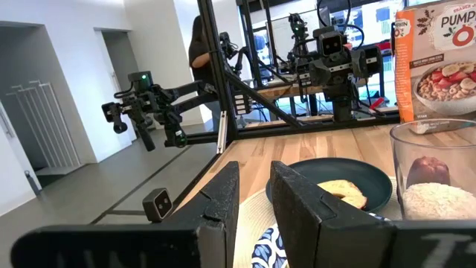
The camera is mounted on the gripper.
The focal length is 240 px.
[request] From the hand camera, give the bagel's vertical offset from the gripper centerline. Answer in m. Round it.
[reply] down 0.17
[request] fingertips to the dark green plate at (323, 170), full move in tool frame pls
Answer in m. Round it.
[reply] right 0.15, down 0.17, forward 0.32
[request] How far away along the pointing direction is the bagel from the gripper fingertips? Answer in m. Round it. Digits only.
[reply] 0.24
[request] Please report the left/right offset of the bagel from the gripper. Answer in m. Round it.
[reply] right 0.15
